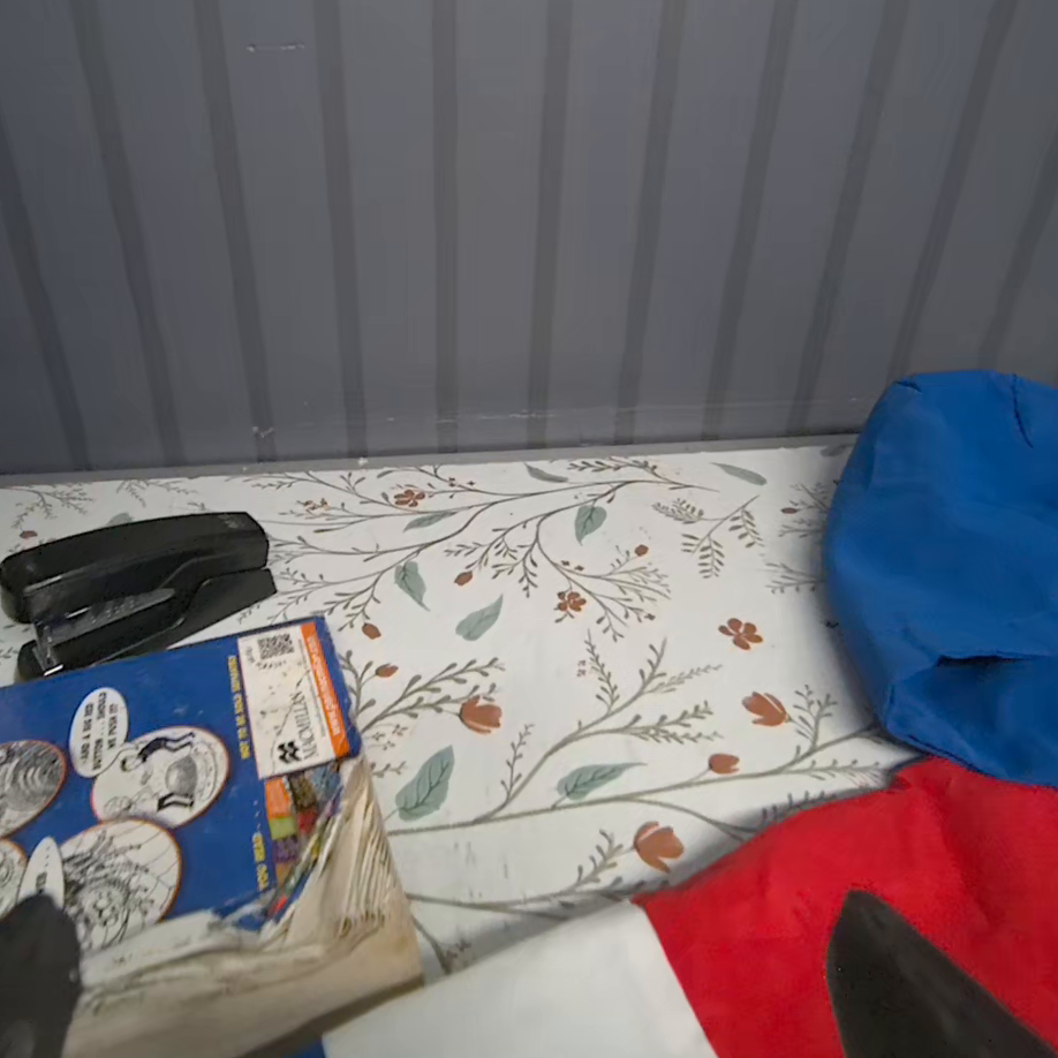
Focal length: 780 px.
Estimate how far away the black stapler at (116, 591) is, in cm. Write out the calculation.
Actual span ≈ 9.9 cm
Edges: (10, 616), (269, 557)
Span in the image = √((269 − 10)² + (616 − 557)²) = 266 px
Distance = focal length × actual span ÷ span in the image = 780 × 9.9 ÷ 266 = 29.0 cm
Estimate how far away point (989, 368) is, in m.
0.489
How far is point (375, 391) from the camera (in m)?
0.470
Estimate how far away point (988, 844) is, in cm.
22.6
